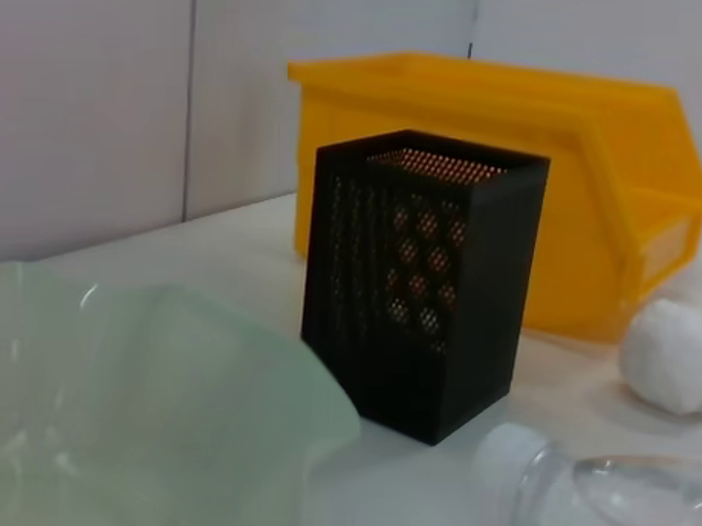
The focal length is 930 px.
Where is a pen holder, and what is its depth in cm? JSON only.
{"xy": [424, 220], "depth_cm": 35.5}
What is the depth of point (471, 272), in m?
0.36
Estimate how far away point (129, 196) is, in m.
0.59
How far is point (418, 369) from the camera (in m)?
0.37
